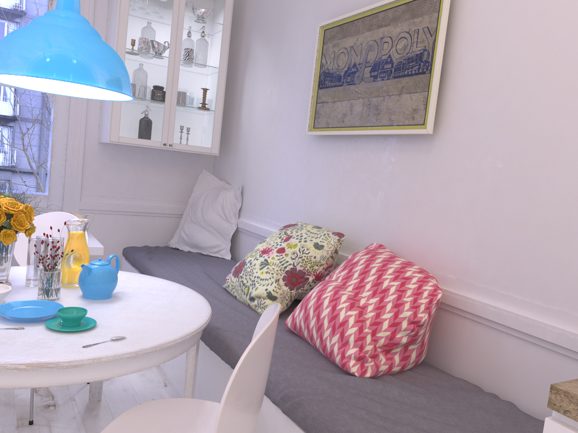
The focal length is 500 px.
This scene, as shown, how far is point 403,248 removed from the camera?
2.26 m

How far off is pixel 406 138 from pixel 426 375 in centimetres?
103

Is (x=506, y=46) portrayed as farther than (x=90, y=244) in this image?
No

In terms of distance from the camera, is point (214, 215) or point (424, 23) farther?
point (214, 215)

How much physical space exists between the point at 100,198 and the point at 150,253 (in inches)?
26.3

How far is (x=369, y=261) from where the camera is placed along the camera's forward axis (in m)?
2.05

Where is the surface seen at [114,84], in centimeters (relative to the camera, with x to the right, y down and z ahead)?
(-68, -52, 195)

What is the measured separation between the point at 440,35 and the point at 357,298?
112 centimetres

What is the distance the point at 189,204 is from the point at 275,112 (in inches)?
45.4

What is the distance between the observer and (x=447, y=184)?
2059 millimetres

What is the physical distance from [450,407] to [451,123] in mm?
1101

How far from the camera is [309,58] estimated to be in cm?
303

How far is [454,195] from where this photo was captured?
2.03 m

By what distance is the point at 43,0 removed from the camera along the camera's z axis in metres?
3.62

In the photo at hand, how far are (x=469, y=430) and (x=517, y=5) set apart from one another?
1467 millimetres

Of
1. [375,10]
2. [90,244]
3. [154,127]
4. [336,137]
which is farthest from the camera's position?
[154,127]

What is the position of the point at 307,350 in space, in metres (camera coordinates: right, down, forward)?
(0.08, 0.53, 1.99)

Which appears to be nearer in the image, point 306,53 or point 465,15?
point 465,15

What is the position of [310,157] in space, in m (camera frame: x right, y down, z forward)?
(0.13, -0.35, 2.97)

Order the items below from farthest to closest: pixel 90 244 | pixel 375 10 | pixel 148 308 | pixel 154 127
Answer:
1. pixel 154 127
2. pixel 90 244
3. pixel 375 10
4. pixel 148 308

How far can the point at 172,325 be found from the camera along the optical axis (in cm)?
167

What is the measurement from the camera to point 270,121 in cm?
342

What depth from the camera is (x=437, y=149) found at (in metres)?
2.12
